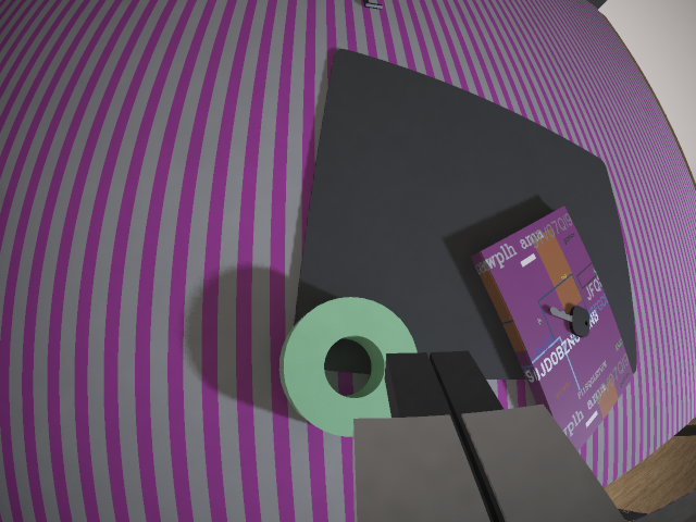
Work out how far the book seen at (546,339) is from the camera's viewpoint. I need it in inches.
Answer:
Maybe 9.0 inches.
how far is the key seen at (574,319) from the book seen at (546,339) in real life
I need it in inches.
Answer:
I'd say 1.4 inches.
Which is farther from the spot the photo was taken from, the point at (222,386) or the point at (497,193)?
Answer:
the point at (497,193)
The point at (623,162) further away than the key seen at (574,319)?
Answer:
yes
